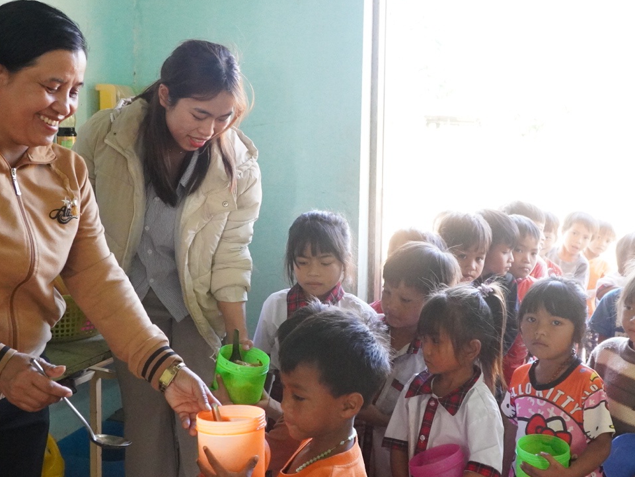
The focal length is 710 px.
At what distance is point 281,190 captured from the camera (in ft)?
10.7

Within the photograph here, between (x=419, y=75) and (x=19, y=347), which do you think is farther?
(x=419, y=75)

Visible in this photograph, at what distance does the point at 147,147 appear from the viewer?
2119 millimetres

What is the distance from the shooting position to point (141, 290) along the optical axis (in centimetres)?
222

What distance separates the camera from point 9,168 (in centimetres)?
144

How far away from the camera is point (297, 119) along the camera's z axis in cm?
319

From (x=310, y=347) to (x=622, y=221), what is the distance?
2490 millimetres

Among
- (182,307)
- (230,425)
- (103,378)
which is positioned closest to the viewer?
(230,425)

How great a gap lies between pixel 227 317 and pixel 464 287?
2.53 ft

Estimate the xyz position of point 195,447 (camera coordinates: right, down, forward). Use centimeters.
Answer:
(-38, 65, 227)

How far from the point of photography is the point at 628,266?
2790 millimetres

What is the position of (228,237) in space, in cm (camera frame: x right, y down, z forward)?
(-29, 0, 230)

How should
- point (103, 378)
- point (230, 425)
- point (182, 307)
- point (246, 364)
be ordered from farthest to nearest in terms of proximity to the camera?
1. point (103, 378)
2. point (182, 307)
3. point (246, 364)
4. point (230, 425)

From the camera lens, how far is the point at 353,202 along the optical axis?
316 centimetres

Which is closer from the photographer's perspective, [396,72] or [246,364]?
[246,364]

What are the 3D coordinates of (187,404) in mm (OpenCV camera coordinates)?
(-278, 355, 1551)

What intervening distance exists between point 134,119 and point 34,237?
0.77 metres

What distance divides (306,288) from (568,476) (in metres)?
1.01

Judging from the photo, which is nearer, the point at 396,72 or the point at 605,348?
the point at 605,348

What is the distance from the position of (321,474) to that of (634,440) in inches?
40.5

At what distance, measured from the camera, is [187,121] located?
78.9 inches

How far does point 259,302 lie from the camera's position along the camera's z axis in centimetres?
334

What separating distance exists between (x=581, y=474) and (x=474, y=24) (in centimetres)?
207
